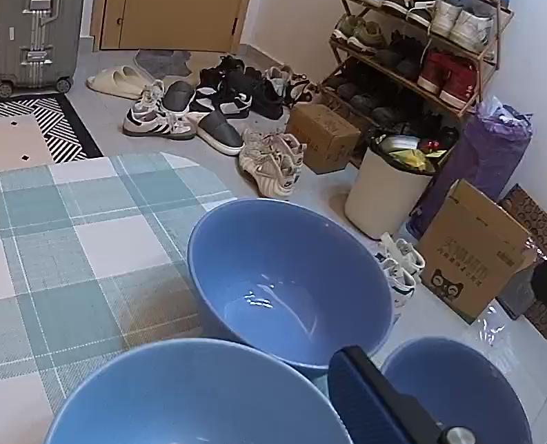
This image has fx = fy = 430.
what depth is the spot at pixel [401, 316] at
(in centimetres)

~147.0 cm

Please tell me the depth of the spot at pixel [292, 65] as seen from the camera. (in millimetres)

~2841 mm

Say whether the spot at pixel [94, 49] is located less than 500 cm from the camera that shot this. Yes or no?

yes

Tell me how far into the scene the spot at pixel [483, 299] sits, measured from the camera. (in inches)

~59.8 in

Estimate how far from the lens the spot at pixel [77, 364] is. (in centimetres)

~34.2 cm

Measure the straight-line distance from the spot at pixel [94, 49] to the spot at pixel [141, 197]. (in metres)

~2.418 m

